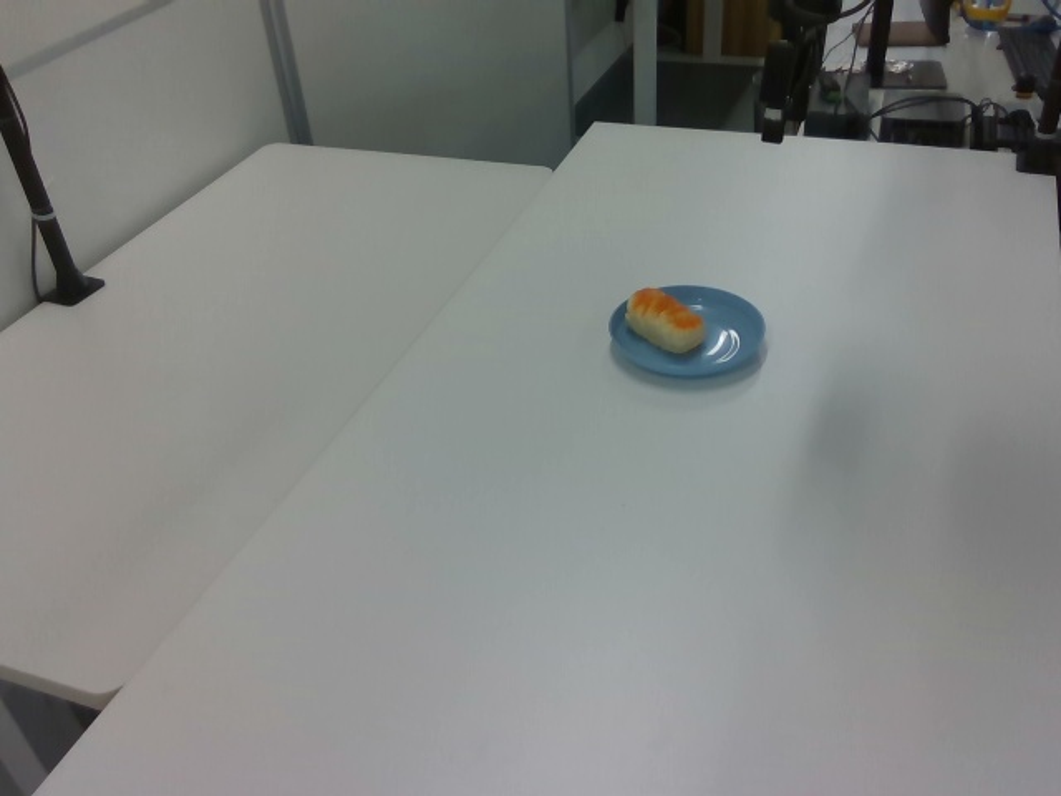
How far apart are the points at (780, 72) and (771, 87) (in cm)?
3.3
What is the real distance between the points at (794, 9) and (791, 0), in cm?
0.8
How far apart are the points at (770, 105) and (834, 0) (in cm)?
11.2
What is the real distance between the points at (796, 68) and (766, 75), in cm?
4.8
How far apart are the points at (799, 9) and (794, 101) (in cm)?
13.7
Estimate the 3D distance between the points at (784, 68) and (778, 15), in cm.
5.9
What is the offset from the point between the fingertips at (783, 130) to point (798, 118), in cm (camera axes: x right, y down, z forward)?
2.4, -2.1, 3.1
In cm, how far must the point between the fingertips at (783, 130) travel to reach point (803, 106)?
4.7
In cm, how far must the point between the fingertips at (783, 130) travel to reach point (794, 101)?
4.8
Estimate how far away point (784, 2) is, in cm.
98.6
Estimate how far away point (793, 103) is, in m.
1.11
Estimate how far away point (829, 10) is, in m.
0.98
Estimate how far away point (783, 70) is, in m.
0.98
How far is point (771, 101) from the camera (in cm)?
99.9
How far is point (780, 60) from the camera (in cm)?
98.1
